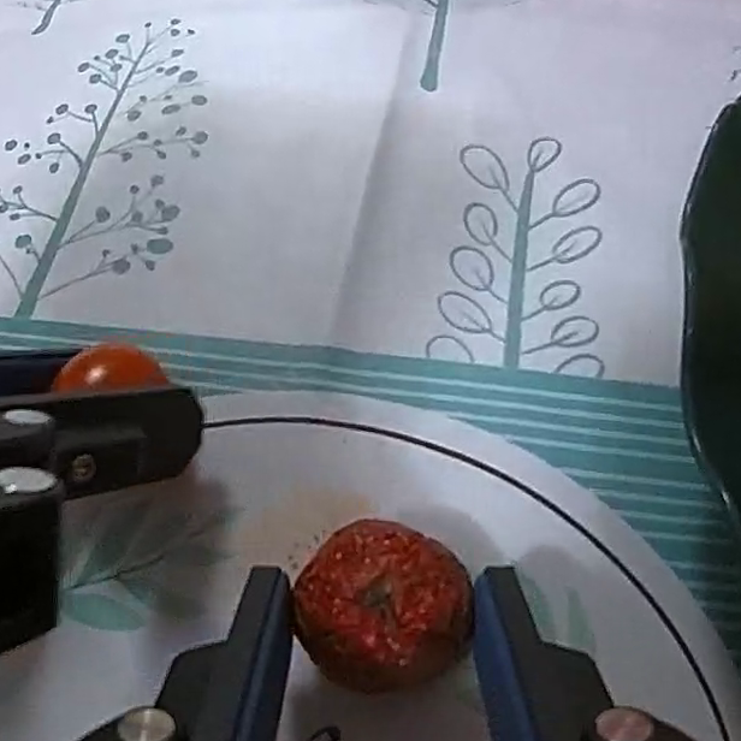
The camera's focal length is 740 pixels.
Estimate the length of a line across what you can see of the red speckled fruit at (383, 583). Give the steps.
Real span: about 2.9 cm
Edges: (383, 520), (383, 692)
Span in pixels = 692 - 520 = 172 px
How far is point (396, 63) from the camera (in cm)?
20.3
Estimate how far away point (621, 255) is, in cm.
16.4
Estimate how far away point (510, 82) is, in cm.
19.4
